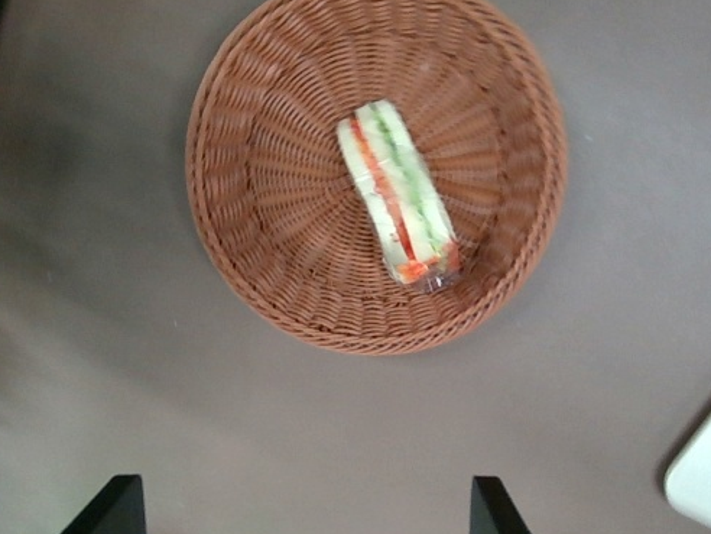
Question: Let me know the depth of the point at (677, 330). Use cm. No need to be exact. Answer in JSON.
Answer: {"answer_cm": 49}

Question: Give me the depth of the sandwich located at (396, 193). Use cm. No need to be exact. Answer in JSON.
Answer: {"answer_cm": 40}

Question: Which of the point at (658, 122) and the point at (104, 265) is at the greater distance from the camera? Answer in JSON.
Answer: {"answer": "point at (104, 265)"}

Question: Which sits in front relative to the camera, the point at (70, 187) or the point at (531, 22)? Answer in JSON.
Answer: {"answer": "point at (531, 22)"}

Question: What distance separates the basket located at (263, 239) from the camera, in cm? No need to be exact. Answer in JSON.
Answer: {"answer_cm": 50}

